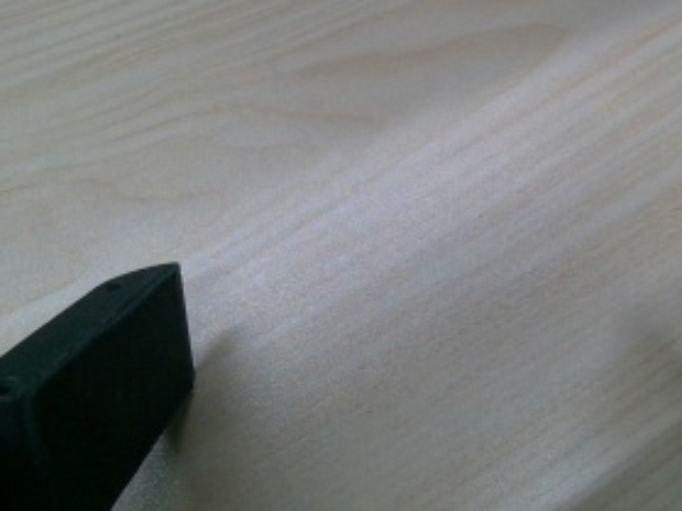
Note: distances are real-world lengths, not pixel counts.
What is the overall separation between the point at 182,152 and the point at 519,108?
0.093m

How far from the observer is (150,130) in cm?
15.2

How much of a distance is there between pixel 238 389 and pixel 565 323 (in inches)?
3.04

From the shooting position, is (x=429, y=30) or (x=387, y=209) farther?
(x=429, y=30)

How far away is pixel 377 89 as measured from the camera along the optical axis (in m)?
0.150

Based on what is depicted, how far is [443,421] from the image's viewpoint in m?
0.116

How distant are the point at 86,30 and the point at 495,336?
0.495 ft

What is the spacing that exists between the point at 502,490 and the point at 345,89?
0.362 ft

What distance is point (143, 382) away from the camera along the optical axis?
0.083m

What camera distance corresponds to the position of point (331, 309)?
128 millimetres

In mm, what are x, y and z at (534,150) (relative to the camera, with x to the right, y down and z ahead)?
(52, -28, 138)

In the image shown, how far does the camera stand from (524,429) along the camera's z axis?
11.4cm

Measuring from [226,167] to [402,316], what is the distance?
62mm

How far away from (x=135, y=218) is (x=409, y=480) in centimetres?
9.3

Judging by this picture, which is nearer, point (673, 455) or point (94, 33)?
point (673, 455)

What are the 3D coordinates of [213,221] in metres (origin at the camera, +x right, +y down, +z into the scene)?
(-0.032, -0.009, 0.139)

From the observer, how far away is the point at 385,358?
122 millimetres

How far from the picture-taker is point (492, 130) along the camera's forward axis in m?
0.141

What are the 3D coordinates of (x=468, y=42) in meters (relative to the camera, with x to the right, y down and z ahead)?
(0.038, -0.064, 0.154)

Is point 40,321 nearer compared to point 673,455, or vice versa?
point 673,455

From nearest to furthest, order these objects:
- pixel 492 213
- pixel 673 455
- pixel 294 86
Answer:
pixel 673 455, pixel 492 213, pixel 294 86

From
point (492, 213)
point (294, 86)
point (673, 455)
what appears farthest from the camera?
point (294, 86)

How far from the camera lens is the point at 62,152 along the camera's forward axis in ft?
0.497
